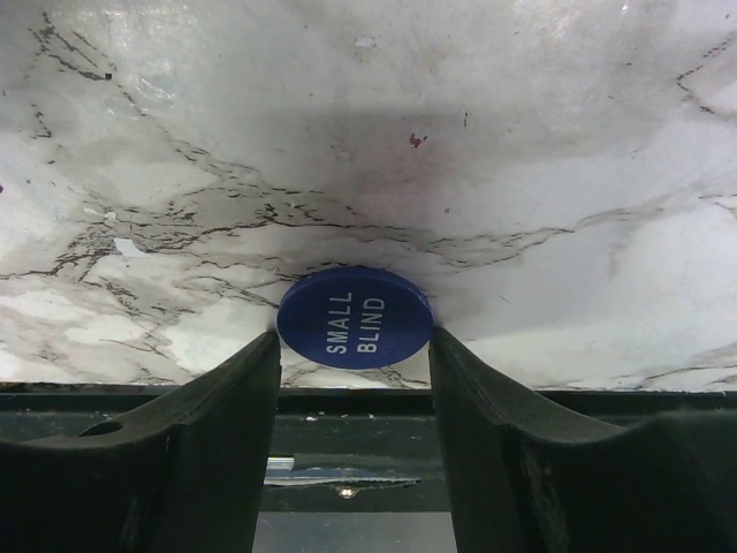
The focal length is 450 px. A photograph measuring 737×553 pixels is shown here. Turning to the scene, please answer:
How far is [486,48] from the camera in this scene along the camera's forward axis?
83 mm

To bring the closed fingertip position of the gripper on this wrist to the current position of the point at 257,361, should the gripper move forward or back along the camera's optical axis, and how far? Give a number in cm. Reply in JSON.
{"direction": "back", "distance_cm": 3.3}

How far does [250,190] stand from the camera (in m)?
0.11

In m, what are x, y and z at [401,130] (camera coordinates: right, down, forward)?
(0.006, -0.032, 0.095)

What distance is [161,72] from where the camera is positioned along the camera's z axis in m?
0.09

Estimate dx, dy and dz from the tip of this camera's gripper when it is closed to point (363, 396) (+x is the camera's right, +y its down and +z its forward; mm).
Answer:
(2, 29, 39)

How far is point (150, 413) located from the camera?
81mm

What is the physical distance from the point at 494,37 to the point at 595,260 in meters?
0.07

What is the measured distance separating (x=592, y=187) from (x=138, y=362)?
0.511 feet

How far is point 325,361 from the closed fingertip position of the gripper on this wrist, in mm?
13

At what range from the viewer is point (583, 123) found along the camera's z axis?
9.4 centimetres

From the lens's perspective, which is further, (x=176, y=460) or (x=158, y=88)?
(x=158, y=88)

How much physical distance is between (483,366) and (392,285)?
3.6 centimetres

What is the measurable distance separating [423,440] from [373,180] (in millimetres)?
148

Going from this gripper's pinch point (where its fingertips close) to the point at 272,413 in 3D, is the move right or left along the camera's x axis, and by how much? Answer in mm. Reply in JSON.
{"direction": "left", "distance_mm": 23}

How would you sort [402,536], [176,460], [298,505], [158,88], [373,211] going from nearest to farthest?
[176,460], [158,88], [373,211], [298,505], [402,536]

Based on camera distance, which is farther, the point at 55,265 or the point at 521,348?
the point at 521,348

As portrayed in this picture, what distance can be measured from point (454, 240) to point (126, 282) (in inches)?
3.73

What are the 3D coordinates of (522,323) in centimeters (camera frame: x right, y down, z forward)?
(4.8, 1.4, 14.4)

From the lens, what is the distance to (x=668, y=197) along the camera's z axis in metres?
0.11

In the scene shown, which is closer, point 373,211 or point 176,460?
point 176,460

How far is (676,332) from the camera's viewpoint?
0.15 metres

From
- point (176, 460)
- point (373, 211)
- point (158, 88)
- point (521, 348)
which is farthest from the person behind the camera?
point (521, 348)

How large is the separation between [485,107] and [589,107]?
0.84 inches

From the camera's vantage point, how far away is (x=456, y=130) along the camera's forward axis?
0.10 meters

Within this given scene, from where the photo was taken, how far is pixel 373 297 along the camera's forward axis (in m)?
0.13

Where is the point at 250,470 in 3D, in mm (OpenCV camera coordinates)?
(-29, 46, 108)
